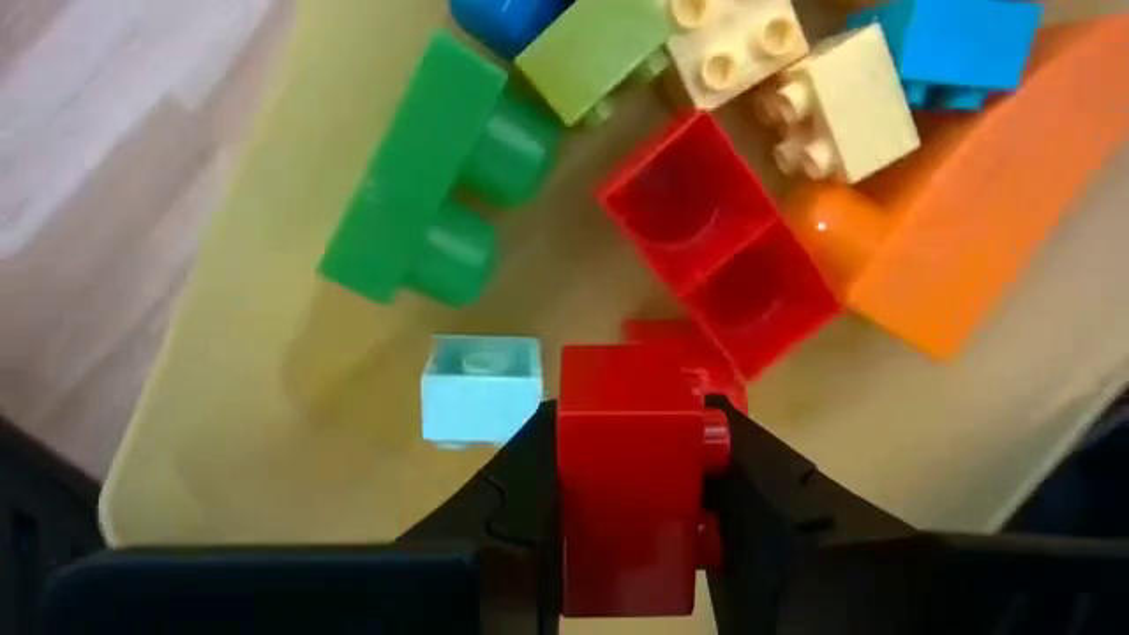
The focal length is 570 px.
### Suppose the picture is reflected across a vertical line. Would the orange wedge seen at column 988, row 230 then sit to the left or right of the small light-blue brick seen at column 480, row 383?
left

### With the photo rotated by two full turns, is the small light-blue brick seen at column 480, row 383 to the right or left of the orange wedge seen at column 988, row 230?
left

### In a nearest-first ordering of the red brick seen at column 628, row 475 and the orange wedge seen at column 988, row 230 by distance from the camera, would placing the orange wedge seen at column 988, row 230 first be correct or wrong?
wrong

